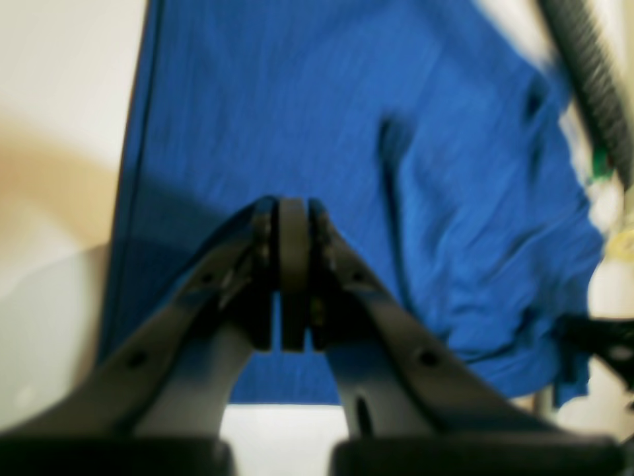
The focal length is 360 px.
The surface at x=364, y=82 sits 25.3 cm from the camera.
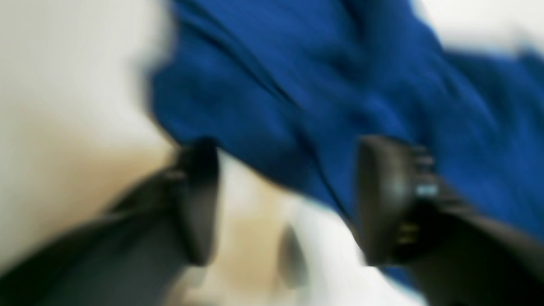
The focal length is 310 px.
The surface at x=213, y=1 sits 21.1 cm from the camera.
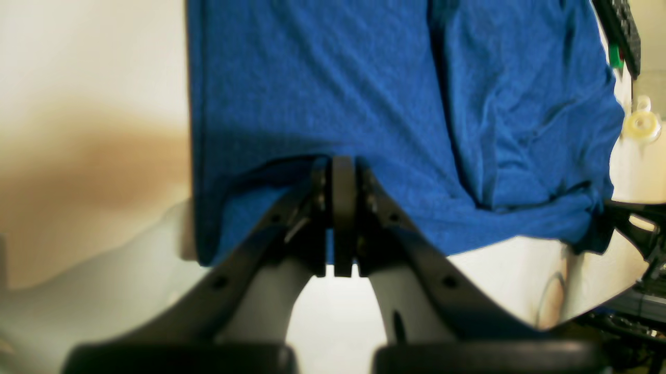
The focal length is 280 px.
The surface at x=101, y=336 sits 12.7 cm from the camera.
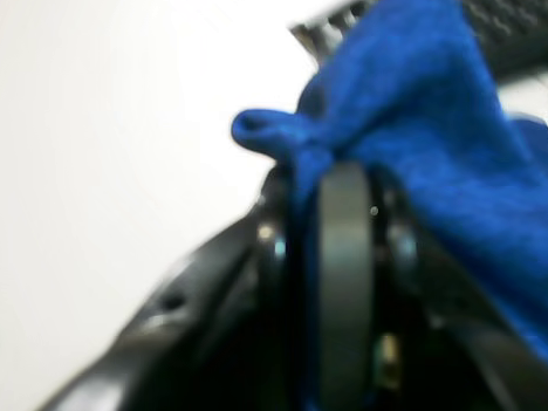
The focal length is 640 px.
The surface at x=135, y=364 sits 7.4 cm from the camera.
